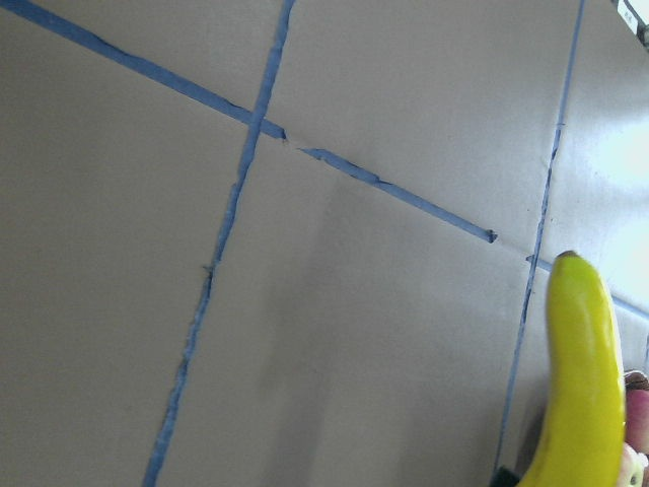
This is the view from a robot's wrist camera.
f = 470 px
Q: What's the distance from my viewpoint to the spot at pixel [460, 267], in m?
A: 0.482 m
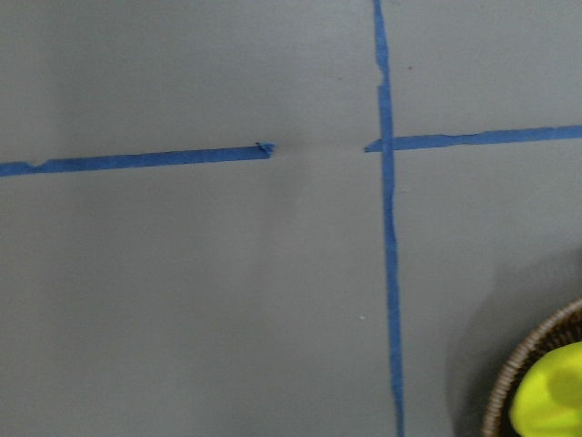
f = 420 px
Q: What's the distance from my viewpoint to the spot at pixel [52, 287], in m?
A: 0.318 m
